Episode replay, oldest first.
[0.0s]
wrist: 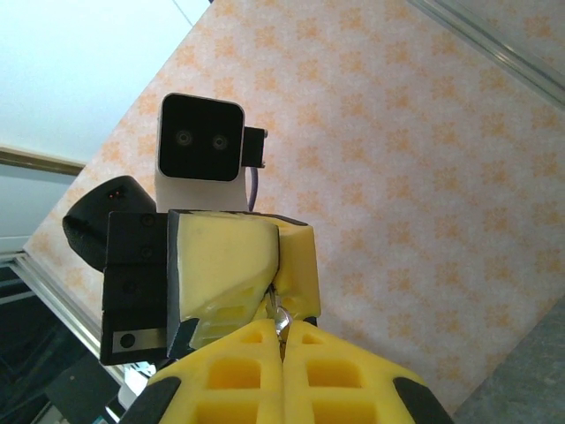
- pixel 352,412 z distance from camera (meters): 0.060
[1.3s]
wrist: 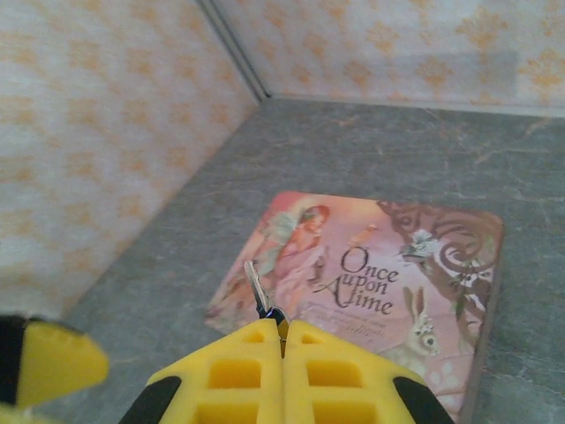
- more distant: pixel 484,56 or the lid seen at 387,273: pixel 484,56
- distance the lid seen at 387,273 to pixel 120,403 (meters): 0.393
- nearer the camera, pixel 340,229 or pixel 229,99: pixel 340,229
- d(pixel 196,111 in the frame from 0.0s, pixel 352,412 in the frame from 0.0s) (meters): 0.151
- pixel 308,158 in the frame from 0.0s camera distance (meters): 0.737
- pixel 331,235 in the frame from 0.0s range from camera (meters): 0.727
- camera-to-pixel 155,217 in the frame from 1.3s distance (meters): 0.695
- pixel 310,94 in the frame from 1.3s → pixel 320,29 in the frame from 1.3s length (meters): 0.166
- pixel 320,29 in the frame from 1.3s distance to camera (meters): 0.592
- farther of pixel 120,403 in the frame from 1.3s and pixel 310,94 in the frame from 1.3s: pixel 310,94 in the frame from 1.3s
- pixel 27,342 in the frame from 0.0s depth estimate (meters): 2.916
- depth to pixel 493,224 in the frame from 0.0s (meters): 0.680
